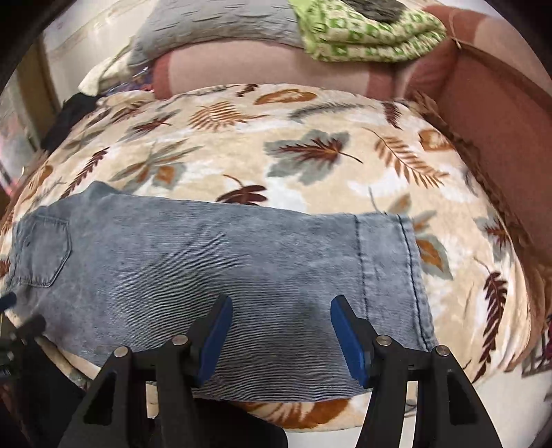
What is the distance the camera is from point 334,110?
39.2cm

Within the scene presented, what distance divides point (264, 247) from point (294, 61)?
0.583 metres

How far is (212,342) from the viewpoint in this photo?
0.076m

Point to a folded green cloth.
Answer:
[365, 31]

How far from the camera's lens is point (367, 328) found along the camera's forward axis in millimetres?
81

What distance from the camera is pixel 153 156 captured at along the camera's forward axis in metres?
0.295

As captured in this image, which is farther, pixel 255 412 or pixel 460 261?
pixel 460 261

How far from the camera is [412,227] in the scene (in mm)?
191

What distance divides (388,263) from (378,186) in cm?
13.3

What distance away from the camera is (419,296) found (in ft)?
0.526

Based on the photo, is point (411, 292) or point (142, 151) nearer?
point (411, 292)

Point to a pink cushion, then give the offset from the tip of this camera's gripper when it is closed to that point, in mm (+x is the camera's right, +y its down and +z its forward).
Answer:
(259,69), offset (-61, -545, 333)

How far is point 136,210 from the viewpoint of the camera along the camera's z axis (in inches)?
8.03

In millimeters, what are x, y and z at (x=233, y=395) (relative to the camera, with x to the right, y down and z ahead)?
(-36, 117, 131)

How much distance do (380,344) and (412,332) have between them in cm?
11.5

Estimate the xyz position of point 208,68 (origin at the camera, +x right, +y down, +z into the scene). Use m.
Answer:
(-0.216, -0.534, 0.452)

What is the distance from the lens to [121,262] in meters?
0.172

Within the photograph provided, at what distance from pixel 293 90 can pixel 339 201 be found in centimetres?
43.0

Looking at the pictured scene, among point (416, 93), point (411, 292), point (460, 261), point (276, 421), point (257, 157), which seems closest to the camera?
point (276, 421)
